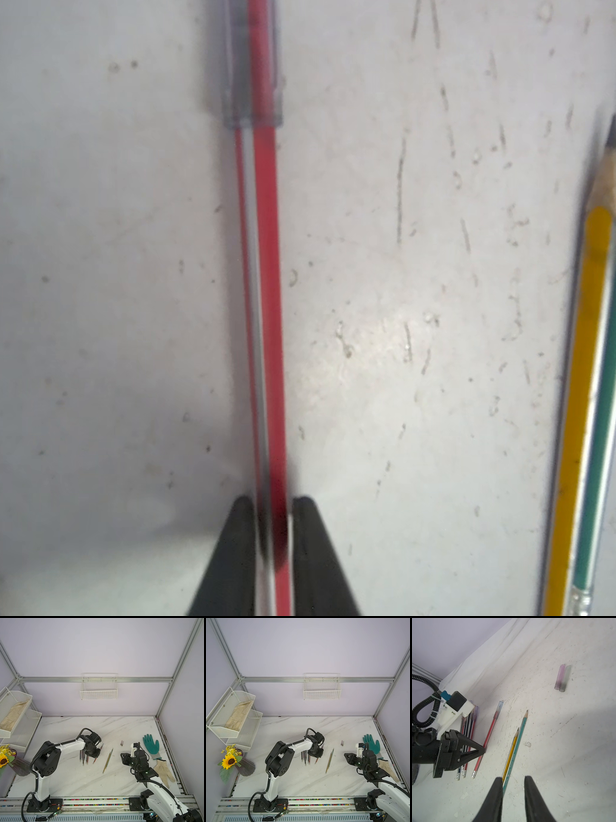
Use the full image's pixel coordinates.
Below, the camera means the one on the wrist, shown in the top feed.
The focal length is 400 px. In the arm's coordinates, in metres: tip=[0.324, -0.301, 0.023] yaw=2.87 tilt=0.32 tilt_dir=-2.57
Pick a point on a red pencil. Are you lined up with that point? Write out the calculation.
Red pencil: at (265, 310)
Going straight down, the gripper lands at: (281, 520)
Error right in the image ≈ -0.003 m
Error up in the image ≈ 0.049 m
Image right, in the arm's axes = (cos(yaw), sin(yaw)) = (cos(2.87), sin(2.87)) = (-0.963, 0.268)
Image up, in the arm's axes = (-sin(yaw), cos(yaw)) = (-0.268, -0.963)
Move = error right × image right + error up × image up = -0.003 × (-0.963, 0.268) + 0.049 × (-0.268, -0.963) = (-0.010, -0.048) m
Target = tip + move = (0.324, -0.301) + (-0.010, -0.048) = (0.314, -0.349) m
Distance to move = √((-0.010)² + (-0.048)²) = 0.049 m
Lined up (within 0.02 m)? 0.049 ≥ 0.02, so no
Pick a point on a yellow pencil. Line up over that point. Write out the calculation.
Yellow pencil: at (584, 373)
Going straight down, the gripper lands at: (281, 520)
Error right in the image ≈ 0.083 m
Error up in the image ≈ 0.026 m
Image right, in the arm's axes = (cos(yaw), sin(yaw)) = (cos(2.87), sin(2.87)) = (-0.963, 0.268)
Image up, in the arm's axes = (-sin(yaw), cos(yaw)) = (-0.268, -0.963)
Move = error right × image right + error up × image up = 0.083 × (-0.963, 0.268) + 0.026 × (-0.268, -0.963) = (-0.087, -0.003) m
Target = tip + move = (0.324, -0.301) + (-0.087, -0.003) = (0.237, -0.304) m
Distance to move = √((-0.087)² + (-0.003)²) = 0.087 m
Lined up before the move (within 0.02 m)? 0.087 ≥ 0.02, so no
